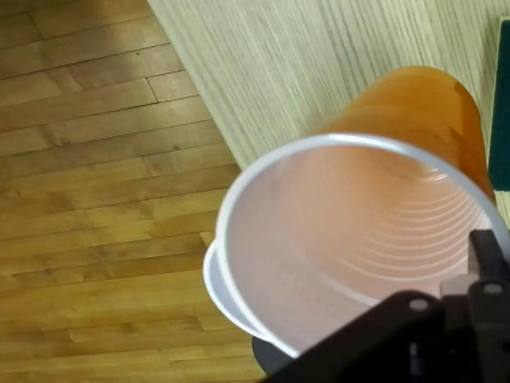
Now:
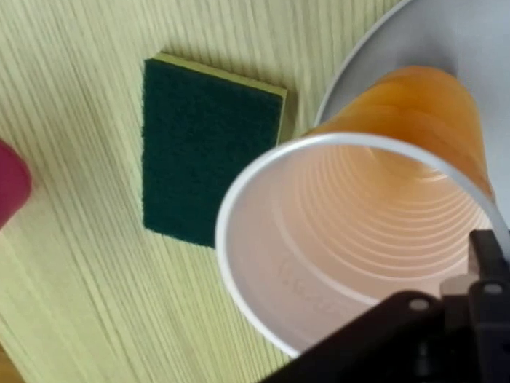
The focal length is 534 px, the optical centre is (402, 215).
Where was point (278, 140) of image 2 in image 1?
out of view
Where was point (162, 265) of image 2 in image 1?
hidden
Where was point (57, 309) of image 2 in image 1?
hidden
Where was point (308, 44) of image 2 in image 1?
out of view
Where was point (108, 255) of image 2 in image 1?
hidden
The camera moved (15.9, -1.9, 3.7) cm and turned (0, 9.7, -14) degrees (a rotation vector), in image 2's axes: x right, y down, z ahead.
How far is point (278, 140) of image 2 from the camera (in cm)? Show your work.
In image 1: out of view, so can't triangulate
Depth by eye ≈ 29.2 cm
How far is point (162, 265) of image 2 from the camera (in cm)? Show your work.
In image 1: hidden, so can't triangulate
Depth by eye ≈ 36.7 cm
